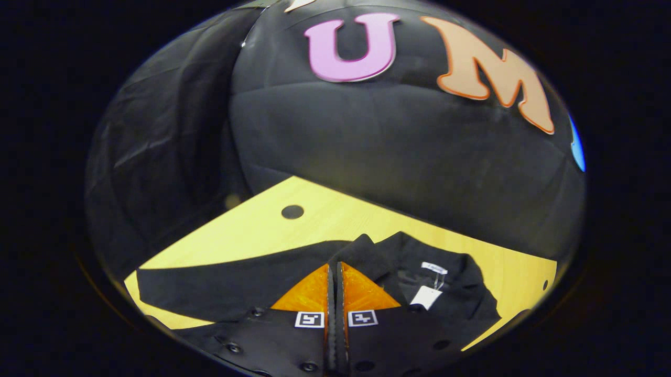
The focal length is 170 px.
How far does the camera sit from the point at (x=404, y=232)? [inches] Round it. Depth: 12 inches.
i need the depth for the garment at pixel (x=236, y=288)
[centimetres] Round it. Its depth is about 22 centimetres.
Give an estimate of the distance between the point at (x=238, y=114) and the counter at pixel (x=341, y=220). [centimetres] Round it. Roughly 67 centimetres.
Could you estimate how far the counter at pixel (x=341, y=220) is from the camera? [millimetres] About 369 millimetres.
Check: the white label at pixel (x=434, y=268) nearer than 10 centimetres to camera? no
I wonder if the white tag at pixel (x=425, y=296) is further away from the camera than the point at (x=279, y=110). no
